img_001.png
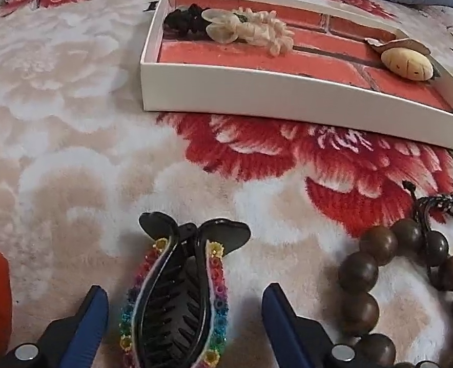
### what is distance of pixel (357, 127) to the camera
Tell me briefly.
Approximately 0.216 metres.

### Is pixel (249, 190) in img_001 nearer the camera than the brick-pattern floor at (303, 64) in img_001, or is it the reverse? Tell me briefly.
Pixel (249, 190) in img_001.

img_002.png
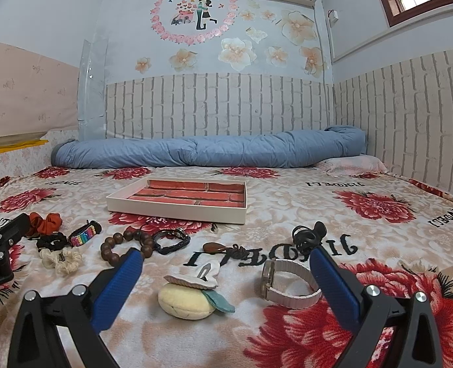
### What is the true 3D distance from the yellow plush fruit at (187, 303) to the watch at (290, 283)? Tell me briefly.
Around 0.133 metres.

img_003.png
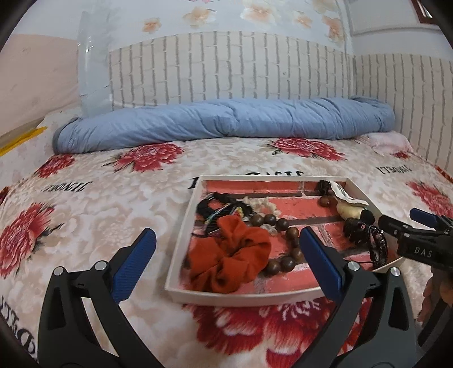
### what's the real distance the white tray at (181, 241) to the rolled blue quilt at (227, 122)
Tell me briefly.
~0.570 metres

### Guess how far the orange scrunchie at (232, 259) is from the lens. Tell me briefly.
Its depth is about 0.153 metres.

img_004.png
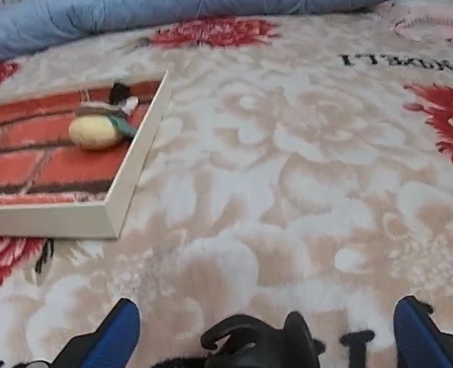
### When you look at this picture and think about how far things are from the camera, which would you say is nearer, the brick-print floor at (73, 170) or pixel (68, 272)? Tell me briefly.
It looks like pixel (68, 272) is nearer.

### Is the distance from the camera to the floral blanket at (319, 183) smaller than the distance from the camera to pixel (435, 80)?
yes

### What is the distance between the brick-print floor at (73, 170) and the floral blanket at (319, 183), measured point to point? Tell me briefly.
~0.227 metres

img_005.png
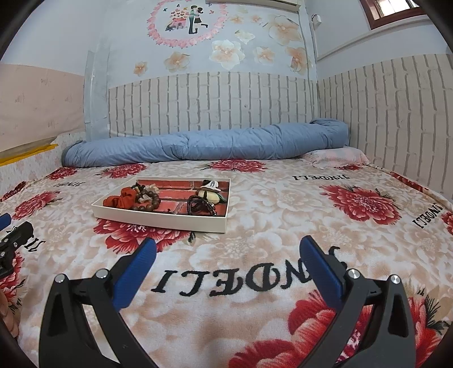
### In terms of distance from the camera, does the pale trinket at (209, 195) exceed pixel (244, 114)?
no

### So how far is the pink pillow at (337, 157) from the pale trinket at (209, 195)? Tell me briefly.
~0.777 metres

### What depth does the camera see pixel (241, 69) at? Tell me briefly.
Roughly 1.155 metres.

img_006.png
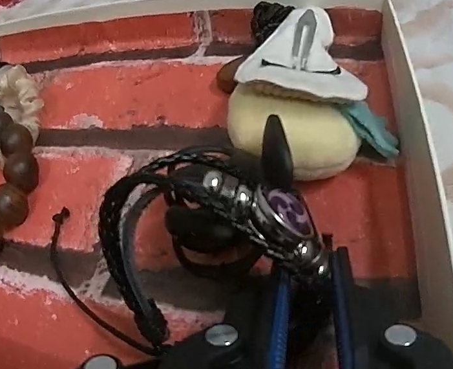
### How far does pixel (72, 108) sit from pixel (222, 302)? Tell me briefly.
Straight line: 0.157 metres.

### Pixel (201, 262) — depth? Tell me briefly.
It's 0.145 metres away.

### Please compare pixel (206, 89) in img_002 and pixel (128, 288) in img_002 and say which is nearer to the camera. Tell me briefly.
Should be pixel (128, 288) in img_002.

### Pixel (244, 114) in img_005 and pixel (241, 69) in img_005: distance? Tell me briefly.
I'd say 0.386 metres.

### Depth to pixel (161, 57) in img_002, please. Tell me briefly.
It's 1.272 metres away.

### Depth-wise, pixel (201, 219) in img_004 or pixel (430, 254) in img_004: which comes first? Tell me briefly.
Pixel (430, 254) in img_004, it seems.

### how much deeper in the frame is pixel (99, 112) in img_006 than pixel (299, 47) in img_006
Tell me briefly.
0.039 metres, approximately.

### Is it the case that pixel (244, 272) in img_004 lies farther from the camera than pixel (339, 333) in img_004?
yes

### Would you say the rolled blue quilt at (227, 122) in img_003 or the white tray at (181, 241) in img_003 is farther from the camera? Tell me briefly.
The rolled blue quilt is more distant.

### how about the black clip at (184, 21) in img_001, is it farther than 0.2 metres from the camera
yes

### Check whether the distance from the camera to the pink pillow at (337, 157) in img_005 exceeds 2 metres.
no

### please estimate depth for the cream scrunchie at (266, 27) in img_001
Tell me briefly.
0.267 metres.

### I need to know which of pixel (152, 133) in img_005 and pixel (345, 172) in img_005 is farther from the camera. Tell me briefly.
I think pixel (152, 133) in img_005.

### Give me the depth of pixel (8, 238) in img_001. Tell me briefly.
Roughly 0.125 metres.

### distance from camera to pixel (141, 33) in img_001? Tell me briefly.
It's roughly 0.300 metres from the lens.

